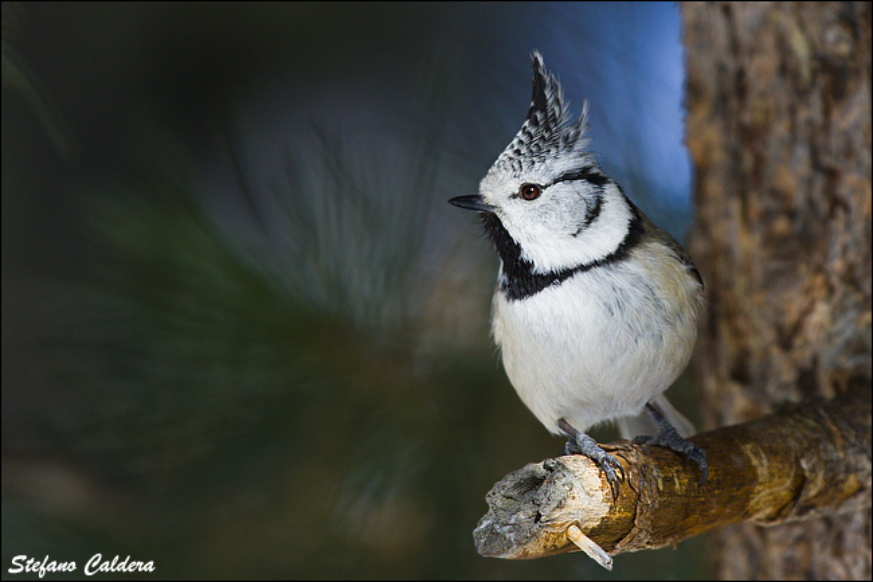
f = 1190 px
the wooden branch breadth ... 2.2 centimetres
